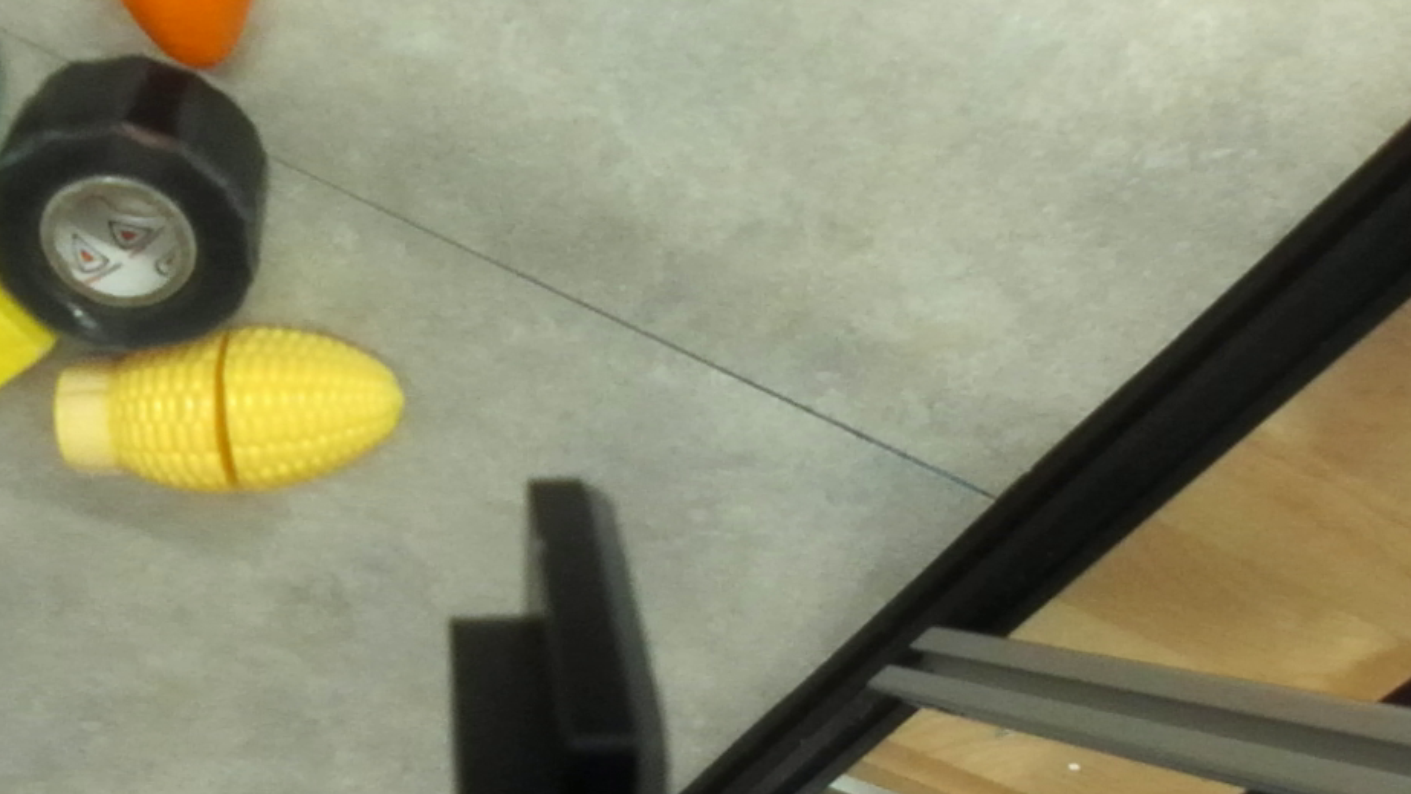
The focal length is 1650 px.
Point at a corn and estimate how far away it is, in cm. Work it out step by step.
Location: (227, 413)
Opposite edges: (54, 408), (402, 408)
Apparent size = 402 - 54 = 348 px
True size ≈ 7.9 cm
Distance = focal length · true size / apparent size = 1650 · 7.9 / 348 = 37.5 cm
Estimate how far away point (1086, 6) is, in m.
0.326
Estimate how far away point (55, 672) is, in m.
0.473
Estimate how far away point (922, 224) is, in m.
0.362
